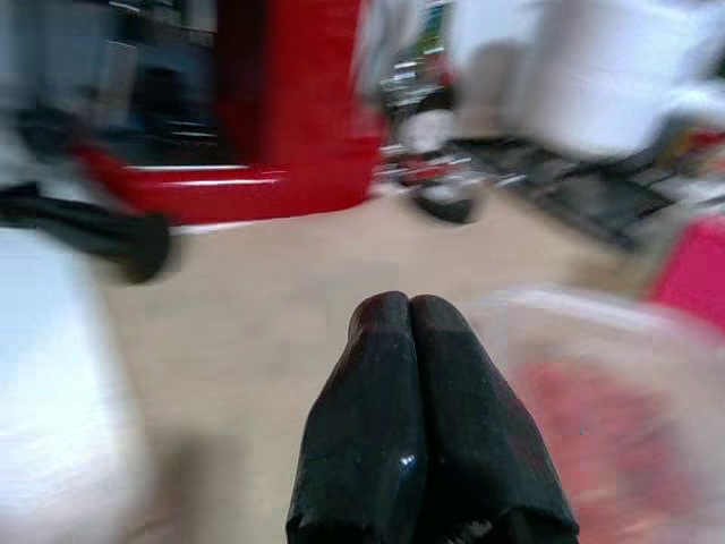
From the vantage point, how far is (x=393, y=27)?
0.47 m

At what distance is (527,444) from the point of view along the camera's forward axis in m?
0.06

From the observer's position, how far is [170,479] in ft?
0.66

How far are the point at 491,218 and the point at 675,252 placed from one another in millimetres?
188

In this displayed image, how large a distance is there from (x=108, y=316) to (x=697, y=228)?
38.4cm

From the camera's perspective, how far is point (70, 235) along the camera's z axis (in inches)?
12.68

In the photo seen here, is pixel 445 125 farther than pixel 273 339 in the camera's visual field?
Yes

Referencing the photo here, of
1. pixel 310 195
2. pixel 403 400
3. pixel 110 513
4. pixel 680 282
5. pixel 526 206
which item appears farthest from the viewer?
pixel 526 206

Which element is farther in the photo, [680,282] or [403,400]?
[680,282]

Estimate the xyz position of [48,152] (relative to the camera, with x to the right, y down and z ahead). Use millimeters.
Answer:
(-245, -93, 353)

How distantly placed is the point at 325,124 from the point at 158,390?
9.78 inches

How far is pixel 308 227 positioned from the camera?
0.40 meters

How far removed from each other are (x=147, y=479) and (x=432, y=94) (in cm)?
48.3

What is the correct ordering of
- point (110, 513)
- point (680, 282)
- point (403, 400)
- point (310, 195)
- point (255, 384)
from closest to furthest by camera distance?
1. point (403, 400)
2. point (110, 513)
3. point (255, 384)
4. point (680, 282)
5. point (310, 195)

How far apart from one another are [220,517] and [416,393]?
0.553 ft

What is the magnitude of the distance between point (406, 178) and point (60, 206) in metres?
0.32

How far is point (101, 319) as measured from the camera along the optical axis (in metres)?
0.27

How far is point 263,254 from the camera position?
35.6cm

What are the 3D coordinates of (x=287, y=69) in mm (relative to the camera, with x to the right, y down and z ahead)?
(-60, -155, 351)

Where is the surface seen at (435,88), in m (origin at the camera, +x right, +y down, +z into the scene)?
(0.083, -0.215, 0.537)

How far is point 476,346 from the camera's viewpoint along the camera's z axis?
0.252 feet

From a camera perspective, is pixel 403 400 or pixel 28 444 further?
pixel 28 444

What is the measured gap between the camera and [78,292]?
0.948ft
